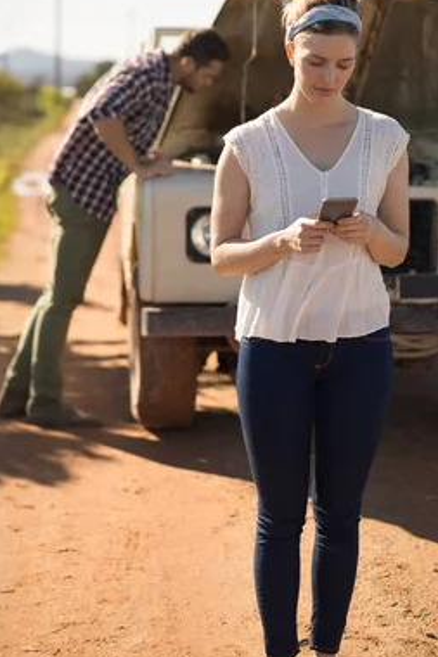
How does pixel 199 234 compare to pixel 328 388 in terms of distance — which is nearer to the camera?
pixel 328 388

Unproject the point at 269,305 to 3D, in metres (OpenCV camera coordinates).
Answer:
(0.13, -0.06, 3.14)

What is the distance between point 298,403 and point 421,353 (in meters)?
2.71

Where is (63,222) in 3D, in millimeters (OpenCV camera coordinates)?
(-772, -528, 6096)

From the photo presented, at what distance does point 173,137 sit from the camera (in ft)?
21.7

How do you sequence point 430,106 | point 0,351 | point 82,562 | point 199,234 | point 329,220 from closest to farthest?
1. point 329,220
2. point 82,562
3. point 199,234
4. point 430,106
5. point 0,351

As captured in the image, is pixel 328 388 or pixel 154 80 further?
pixel 154 80

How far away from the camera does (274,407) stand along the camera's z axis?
10.3 feet

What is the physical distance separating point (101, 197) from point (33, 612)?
2.52 meters

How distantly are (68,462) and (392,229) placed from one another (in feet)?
9.57

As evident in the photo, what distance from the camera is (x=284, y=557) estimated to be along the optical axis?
329cm

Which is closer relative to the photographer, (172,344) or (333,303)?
(333,303)

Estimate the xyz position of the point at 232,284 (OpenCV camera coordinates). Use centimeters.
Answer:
(6, -20, 559)

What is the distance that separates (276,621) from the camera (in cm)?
331

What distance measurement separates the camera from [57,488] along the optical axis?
533 centimetres

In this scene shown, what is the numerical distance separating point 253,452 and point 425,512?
2011 millimetres

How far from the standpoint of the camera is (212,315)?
5468 mm

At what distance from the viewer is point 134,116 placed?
19.0 ft

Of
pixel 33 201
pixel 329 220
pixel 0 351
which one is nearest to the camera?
pixel 329 220

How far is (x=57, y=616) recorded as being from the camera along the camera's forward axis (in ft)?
13.2

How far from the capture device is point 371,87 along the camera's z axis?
257 inches

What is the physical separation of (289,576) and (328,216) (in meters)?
1.00

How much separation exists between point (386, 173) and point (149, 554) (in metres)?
1.99
